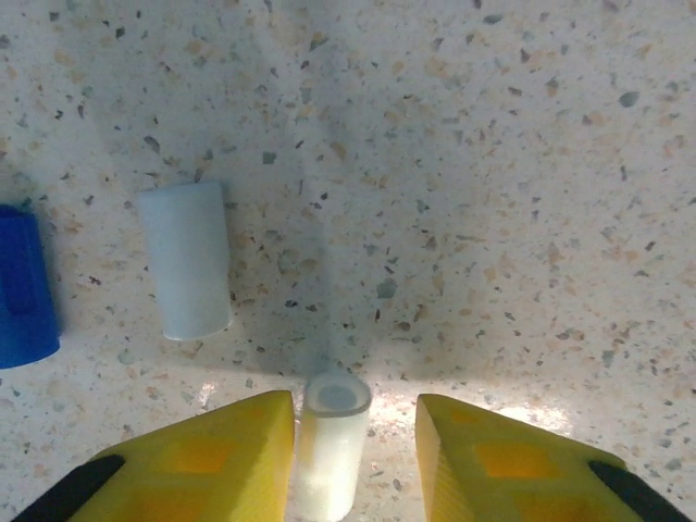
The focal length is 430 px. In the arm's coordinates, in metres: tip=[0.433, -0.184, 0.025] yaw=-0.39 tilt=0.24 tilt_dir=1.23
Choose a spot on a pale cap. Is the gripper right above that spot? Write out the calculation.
Pale cap: pixel (332, 451)
Going straight down, the gripper lands at: (354, 403)
Error right in the image ≈ -0.005 m
Error up in the image ≈ -0.011 m
Image right, in the arm's axes = (cos(yaw), sin(yaw)) = (cos(-0.39), sin(-0.39)) = (0.925, -0.380)
Image up, in the arm's axes = (-sin(yaw), cos(yaw)) = (0.380, 0.925)
Move = error right × image right + error up × image up = -0.005 × (0.925, -0.380) + (-0.011) × (0.380, 0.925) = (-0.009, -0.008) m
Goal = tip + move = (0.433, -0.184) + (-0.009, -0.008) = (0.424, -0.192) m
Distance to move = √((-0.009)² + (-0.008)²) = 0.012 m
Lined up (within 0.02 m)? 0.012 < 0.02, so yes
